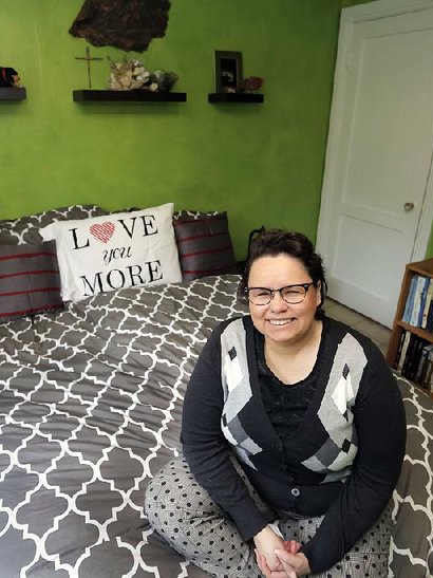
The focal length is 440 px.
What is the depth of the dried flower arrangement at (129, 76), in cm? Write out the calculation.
Edges: (109, 74), (150, 74)
Physical size ~ 21.6 cm
Size in the image = 150 - 109 = 41 px
Distance = focal length * physical size / size in the image = 440 * 21.6 / 41 = 231.8 cm
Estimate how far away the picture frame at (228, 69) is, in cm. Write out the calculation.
Edges: (228, 50), (229, 93)
Physical size ~ 25.4 cm
Size in the image = sqrt((229 - 228)**2 + (93 - 50)**2) = 43 px
Distance = focal length * physical size / size in the image = 440 * 25.4 / 43 = 259.9 cm
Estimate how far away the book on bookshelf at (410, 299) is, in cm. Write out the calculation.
Edges: (415, 275), (406, 322)
Physical size ~ 25.9 cm
Size in the image = sqrt((415 - 406)**2 + (322 - 275)**2) = 48 px
Distance = focal length * physical size / size in the image = 440 * 25.9 / 48 = 237.4 cm
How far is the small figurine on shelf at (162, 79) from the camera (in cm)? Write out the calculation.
Edges: (149, 81), (177, 81)
Physical size ~ 15.5 cm
Size in the image = 177 - 149 = 28 px
Distance = focal length * physical size / size in the image = 440 * 15.5 / 28 = 243.6 cm
